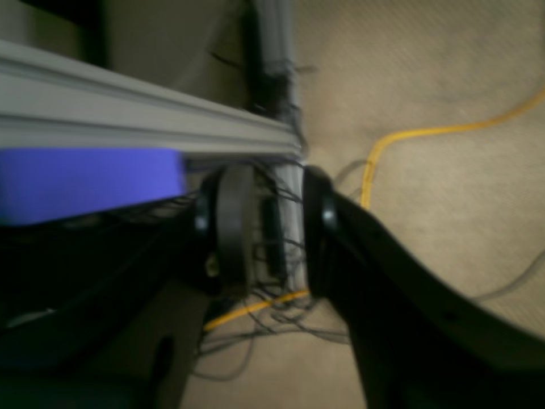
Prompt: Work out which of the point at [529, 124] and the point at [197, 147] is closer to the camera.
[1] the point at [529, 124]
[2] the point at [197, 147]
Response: [2]

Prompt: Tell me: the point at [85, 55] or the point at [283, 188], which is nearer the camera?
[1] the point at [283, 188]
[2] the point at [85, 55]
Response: [1]

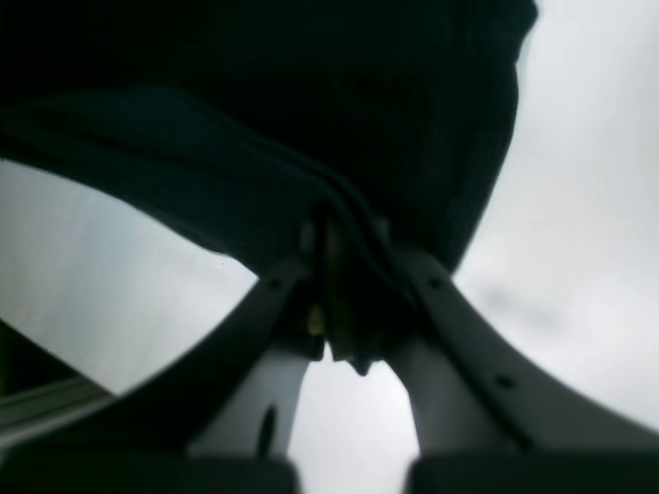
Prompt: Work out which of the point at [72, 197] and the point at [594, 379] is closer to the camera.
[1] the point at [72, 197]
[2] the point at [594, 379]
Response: [2]

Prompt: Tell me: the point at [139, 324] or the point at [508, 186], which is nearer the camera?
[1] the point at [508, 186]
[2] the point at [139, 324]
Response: [1]

